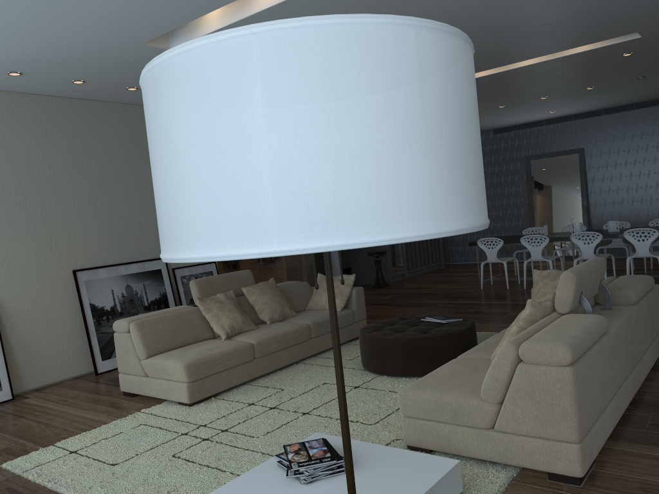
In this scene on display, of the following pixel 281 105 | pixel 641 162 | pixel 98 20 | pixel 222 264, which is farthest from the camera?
pixel 641 162

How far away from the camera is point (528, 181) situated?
12.3 metres

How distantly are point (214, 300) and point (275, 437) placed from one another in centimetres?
206

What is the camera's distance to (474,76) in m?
1.11

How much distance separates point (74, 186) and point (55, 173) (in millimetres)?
238

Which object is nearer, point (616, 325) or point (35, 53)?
point (616, 325)

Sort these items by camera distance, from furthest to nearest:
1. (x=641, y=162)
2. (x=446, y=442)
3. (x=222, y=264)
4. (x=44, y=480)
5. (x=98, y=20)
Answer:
(x=641, y=162) → (x=222, y=264) → (x=98, y=20) → (x=44, y=480) → (x=446, y=442)

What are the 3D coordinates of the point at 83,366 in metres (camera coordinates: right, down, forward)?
(-2.65, 1.29, 6.15)

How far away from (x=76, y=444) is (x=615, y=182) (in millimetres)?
10847

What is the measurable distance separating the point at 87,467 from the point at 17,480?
0.43 metres

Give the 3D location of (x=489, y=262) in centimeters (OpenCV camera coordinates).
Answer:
(256, 24, 915)

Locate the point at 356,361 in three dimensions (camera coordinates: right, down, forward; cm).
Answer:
(26, 109, 544)

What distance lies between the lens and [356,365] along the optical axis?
5.32 meters

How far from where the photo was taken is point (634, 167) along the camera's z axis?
36.6 feet

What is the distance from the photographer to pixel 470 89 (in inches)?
42.1

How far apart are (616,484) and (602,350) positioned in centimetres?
70

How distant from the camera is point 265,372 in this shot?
5.22 m

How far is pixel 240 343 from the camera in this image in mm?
5062

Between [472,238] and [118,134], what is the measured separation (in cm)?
896

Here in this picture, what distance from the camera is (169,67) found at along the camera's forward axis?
3.22 feet

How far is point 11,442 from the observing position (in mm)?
4232

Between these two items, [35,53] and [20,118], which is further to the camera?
[20,118]
